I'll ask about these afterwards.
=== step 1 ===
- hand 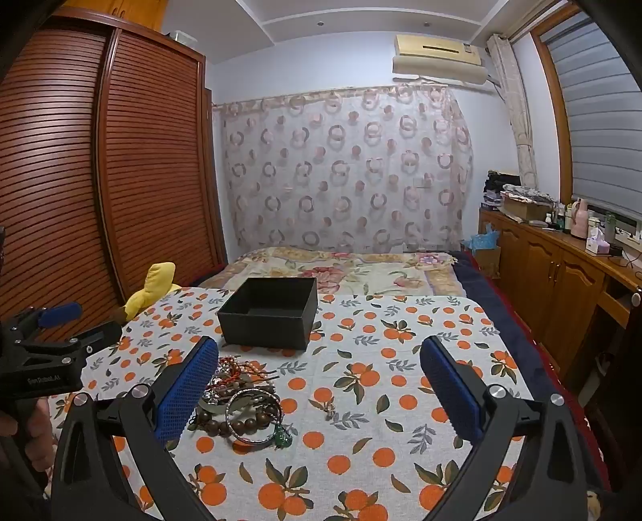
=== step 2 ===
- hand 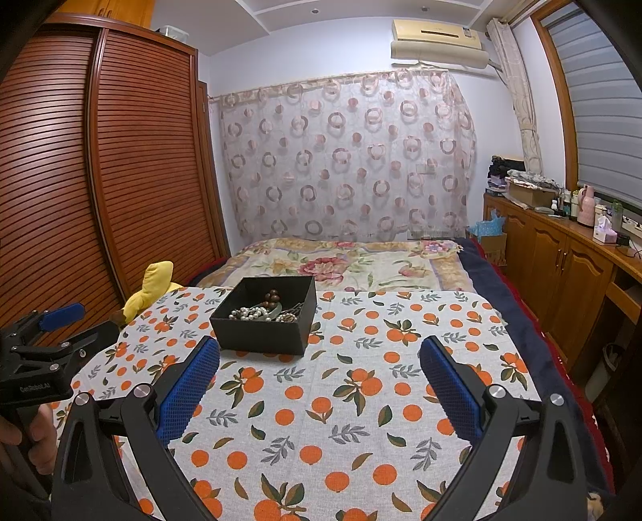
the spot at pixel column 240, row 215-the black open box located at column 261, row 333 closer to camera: black open box located at column 261, row 333
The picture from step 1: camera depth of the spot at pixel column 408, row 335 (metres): 0.35
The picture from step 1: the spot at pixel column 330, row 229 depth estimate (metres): 2.26
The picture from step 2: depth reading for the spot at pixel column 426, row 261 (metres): 1.20
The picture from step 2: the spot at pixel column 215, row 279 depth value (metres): 1.11
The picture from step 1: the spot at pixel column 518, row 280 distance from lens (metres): 1.30
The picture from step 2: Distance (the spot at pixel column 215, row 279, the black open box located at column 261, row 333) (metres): 0.91
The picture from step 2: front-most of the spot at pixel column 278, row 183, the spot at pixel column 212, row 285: spot at pixel column 212, row 285
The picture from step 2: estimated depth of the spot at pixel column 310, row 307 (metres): 0.37
